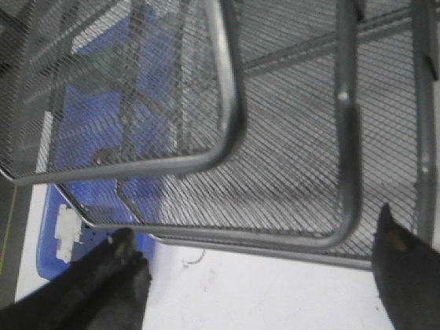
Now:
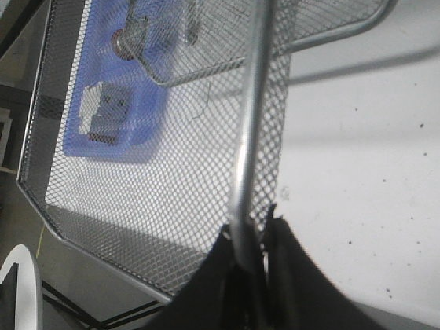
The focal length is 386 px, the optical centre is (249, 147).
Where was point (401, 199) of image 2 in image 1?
out of view
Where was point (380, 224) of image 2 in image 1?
out of view
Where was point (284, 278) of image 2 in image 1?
on the gripper
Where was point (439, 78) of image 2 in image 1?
out of view
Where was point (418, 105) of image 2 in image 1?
hidden
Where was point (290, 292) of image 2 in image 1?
on the gripper
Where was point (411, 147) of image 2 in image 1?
out of view
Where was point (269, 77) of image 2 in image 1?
moved
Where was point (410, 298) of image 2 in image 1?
out of view
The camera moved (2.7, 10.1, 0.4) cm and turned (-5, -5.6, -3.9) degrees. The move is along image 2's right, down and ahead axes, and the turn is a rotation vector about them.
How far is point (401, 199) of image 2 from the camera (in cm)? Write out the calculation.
Match in image 1: out of view, so can't triangulate
Depth by eye: about 19.4 cm
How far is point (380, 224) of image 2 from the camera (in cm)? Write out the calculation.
Match in image 1: out of view, so can't triangulate
Depth by eye: about 20.0 cm
